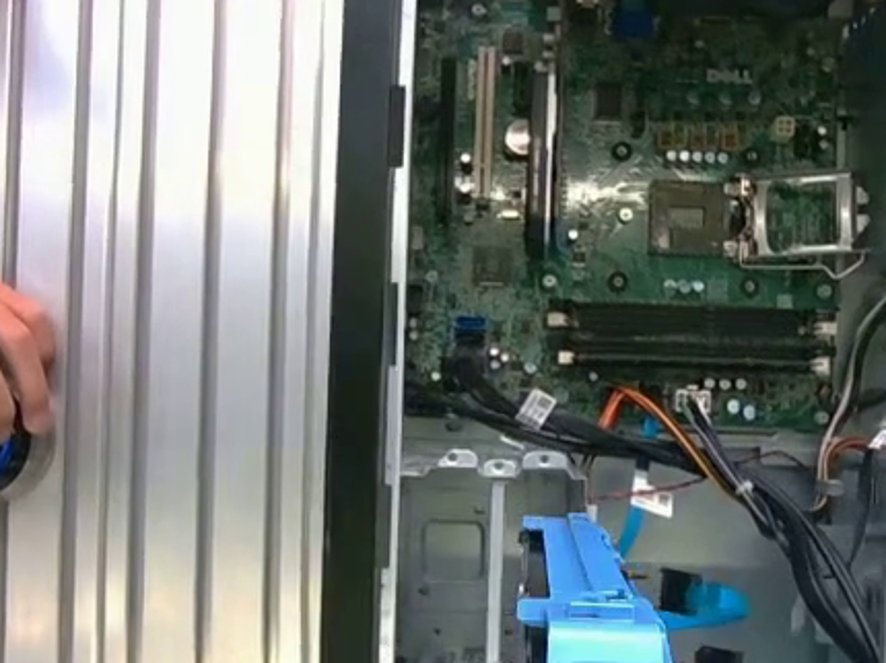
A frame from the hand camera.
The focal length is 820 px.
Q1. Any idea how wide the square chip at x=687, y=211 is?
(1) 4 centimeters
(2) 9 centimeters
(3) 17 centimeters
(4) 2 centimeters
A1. 1

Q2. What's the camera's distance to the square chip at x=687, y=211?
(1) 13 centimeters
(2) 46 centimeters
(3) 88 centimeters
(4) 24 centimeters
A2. 2

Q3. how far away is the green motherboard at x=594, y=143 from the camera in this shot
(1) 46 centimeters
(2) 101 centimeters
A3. 1

